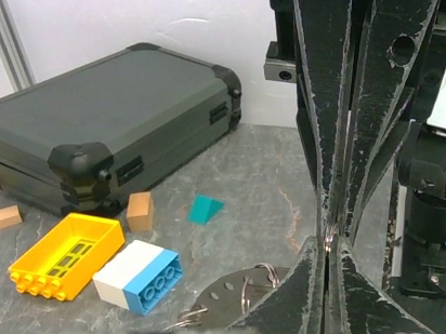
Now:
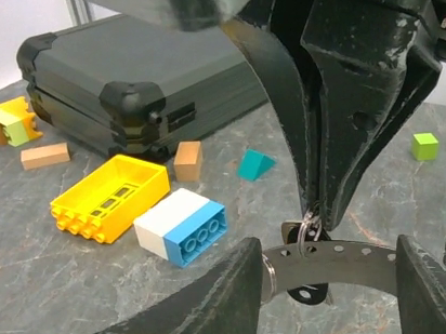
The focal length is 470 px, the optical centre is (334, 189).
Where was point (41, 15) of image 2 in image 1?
out of view
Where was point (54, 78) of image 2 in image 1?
[0, 145]
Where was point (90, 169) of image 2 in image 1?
[44, 229]
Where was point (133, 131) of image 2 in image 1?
[84, 190]
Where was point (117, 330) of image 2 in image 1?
on the gripper
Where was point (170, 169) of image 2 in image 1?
[123, 221]
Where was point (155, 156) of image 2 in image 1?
[107, 210]
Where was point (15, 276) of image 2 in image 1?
out of view
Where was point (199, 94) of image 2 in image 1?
[145, 147]
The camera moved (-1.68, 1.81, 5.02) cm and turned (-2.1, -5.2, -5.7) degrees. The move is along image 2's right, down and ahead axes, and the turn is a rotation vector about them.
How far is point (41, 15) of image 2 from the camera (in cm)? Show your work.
Same point in image 1: out of view, so can't triangulate
Estimated depth ≈ 80.1 cm
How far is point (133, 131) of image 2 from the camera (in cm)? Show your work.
Same point in image 1: (84, 190)
Lens distortion: small
Without the rotation = (84, 190) rotated by (2.1, 5.2, 5.7) degrees = (138, 151)
Parallax in y = 151 - 131 = 20 px
Pixels from centre = 151 - 189 = -38 px
Depth = (focal length × move down - pixels from centre × move ahead) / parallax = (470 × 1.81 - (-38) × 5.02) / 20 = (850.7 - (-190.76)) / 20 = 1041.46 / 20 = 52.1 cm
